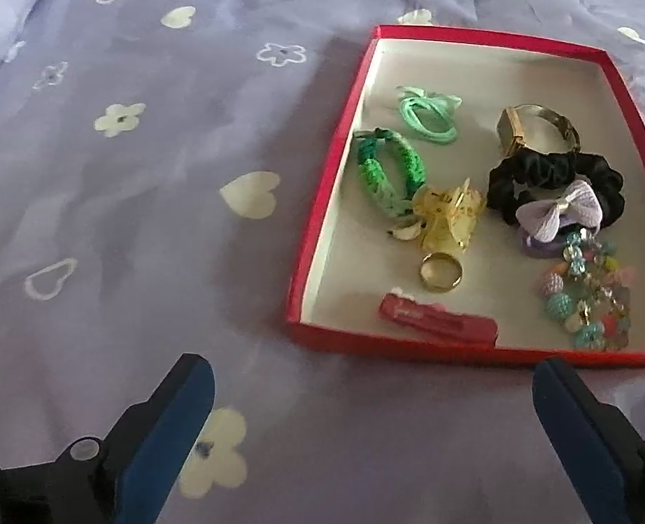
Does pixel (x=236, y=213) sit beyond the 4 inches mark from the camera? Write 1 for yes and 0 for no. 1
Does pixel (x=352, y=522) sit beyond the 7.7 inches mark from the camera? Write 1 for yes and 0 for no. 0
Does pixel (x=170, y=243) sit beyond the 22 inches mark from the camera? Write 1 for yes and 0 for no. 0
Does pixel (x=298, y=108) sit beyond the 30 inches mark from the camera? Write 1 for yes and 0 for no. 0
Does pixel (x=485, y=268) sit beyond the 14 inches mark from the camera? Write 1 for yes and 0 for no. 0
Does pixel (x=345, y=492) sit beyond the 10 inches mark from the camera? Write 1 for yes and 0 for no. 0
